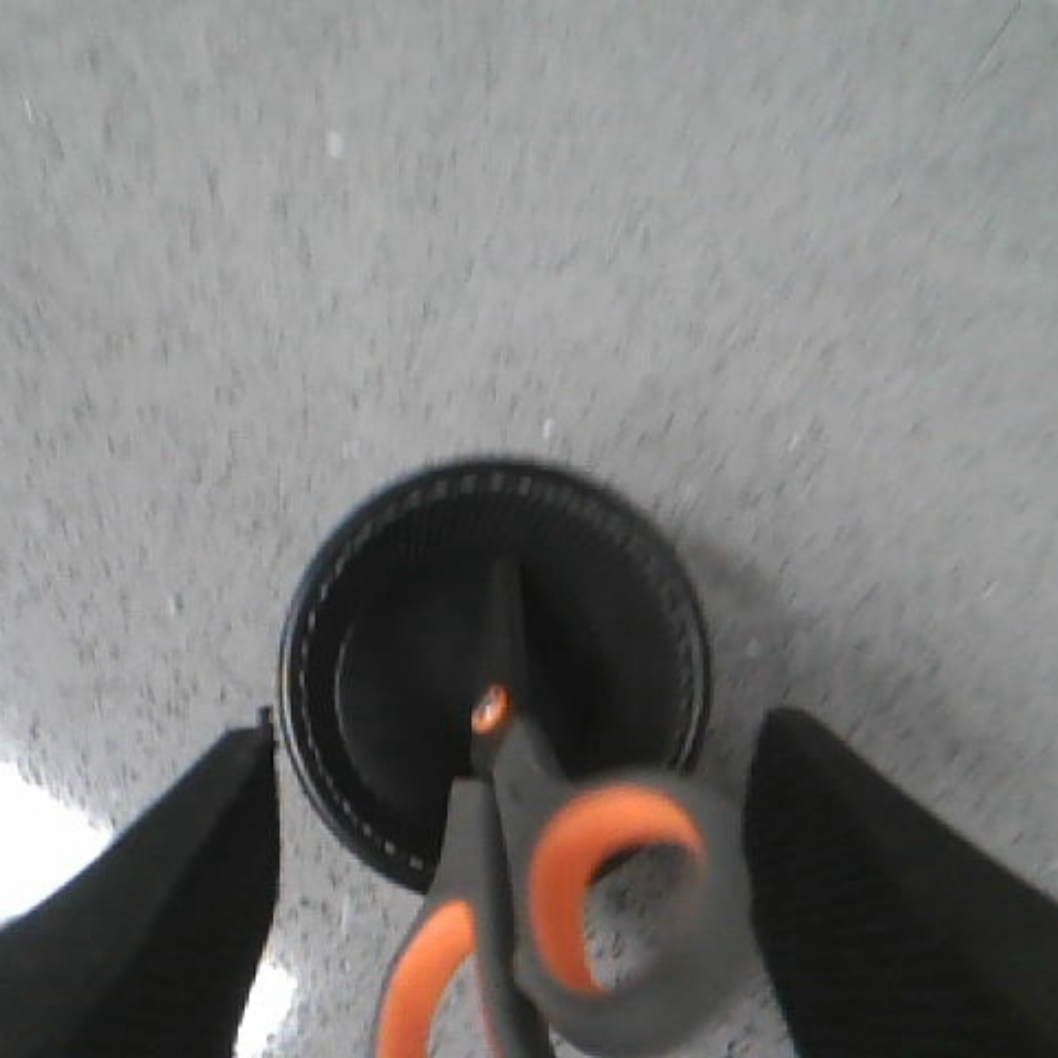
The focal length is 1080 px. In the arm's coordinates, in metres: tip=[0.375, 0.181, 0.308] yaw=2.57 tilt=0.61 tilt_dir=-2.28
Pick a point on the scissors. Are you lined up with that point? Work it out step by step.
Scissors: at (569, 904)
Spot straight below the gripper: (500, 794)
Offset right in the picture ≈ 0.007 m
Offset up in the picture ≈ -0.013 m
Picture right, in the arm's axes = (cos(yaw), sin(yaw)) = (cos(2.57), sin(2.57)) = (-0.841, 0.541)
Picture up, in the arm's axes = (-sin(yaw), cos(yaw)) = (-0.541, -0.841)
Move = offset right * picture right + offset up * picture up = 0.007 * (-0.841, 0.541) + (-0.013) * (-0.541, -0.841) = (0.001, 0.015) m
Target = tip + move = (0.375, 0.181) + (0.001, 0.015) = (0.376, 0.196) m
Length of the move = sqrt(0.001^2 + 0.015^2) = 0.015 m
Lined up (within 0.02 m)? 0.015 < 0.02, so yes
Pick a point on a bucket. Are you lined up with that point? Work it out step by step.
Bucket: at (362, 662)
Spot straight below the gripper: (500, 794)
Offset right in the picture ≈ -0.025 m
Offset up in the picture ≈ 0.027 m
Picture right, in the arm's axes = (cos(yaw), sin(yaw)) = (cos(2.57), sin(2.57)) = (-0.841, 0.541)
Picture up, in the arm's axes = (-sin(yaw), cos(yaw)) = (-0.541, -0.841)
Move = offset right * picture right + offset up * picture up = -0.025 * (-0.841, 0.541) + 0.027 * (-0.541, -0.841) = (0.006, -0.036) m
Target = tip + move = (0.375, 0.181) + (0.006, -0.036) = (0.381, 0.145) m
Length of the move = sqrt(0.006^2 + (-0.036)^2) = 0.036 m
Lined up (within 0.02 m)? 0.036 >= 0.02, so no
